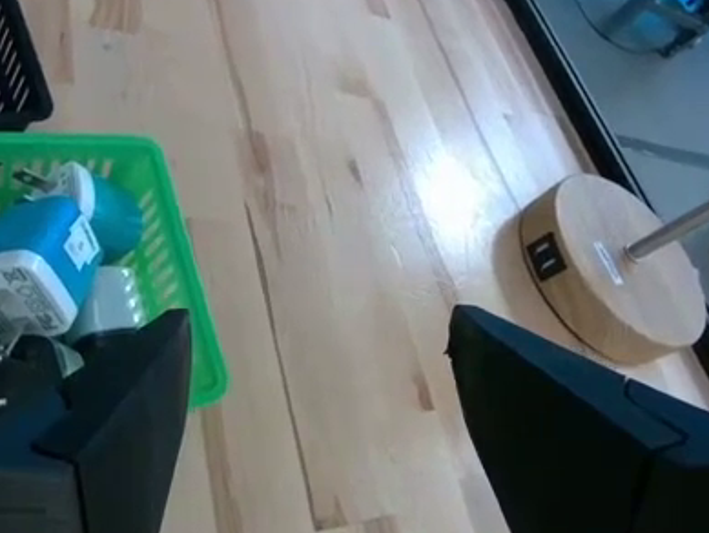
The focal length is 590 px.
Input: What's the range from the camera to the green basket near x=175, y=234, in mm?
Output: 223 mm
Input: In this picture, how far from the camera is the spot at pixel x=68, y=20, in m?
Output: 0.313 m
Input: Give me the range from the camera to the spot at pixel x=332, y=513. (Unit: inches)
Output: 10.5 in
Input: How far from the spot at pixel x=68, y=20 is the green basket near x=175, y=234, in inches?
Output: 7.1 in
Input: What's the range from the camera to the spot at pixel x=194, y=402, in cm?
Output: 19.8 cm
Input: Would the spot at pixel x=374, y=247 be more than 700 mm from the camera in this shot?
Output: no
